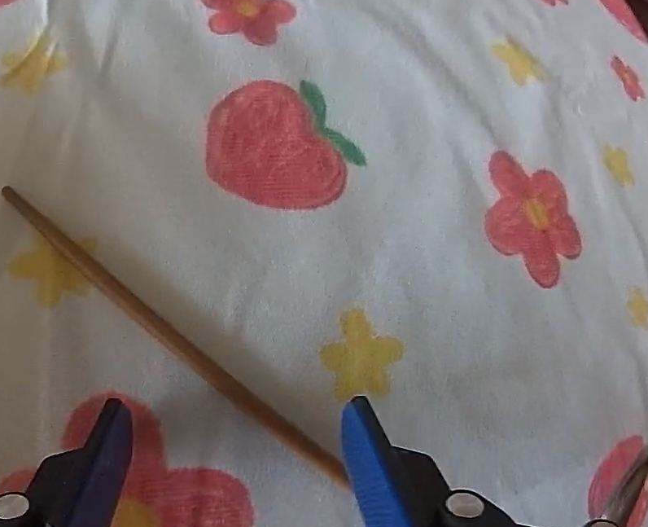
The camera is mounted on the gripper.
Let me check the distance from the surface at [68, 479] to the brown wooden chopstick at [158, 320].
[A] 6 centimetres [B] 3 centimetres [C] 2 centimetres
[A]

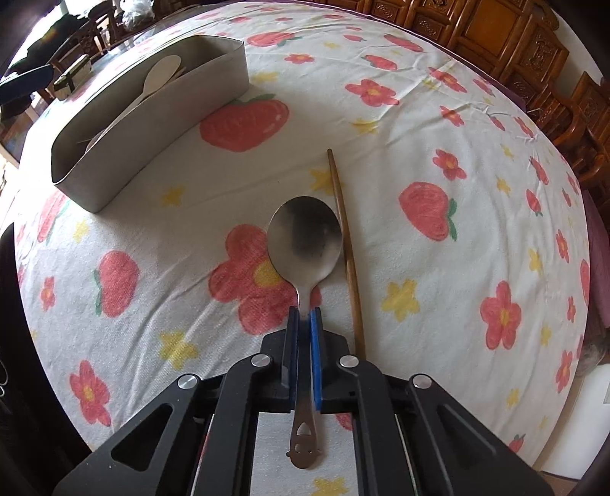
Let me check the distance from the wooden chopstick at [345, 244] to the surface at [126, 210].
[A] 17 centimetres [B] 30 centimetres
[A]

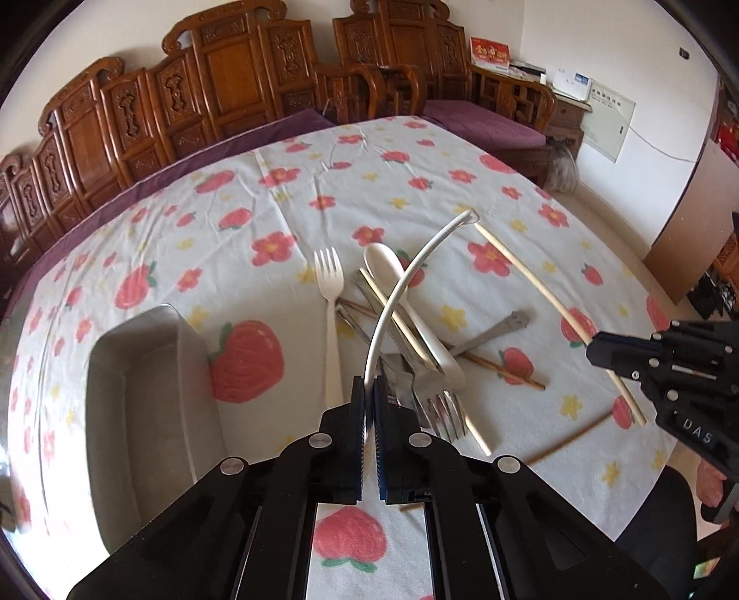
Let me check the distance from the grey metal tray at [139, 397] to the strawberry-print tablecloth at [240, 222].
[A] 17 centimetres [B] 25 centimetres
[B]

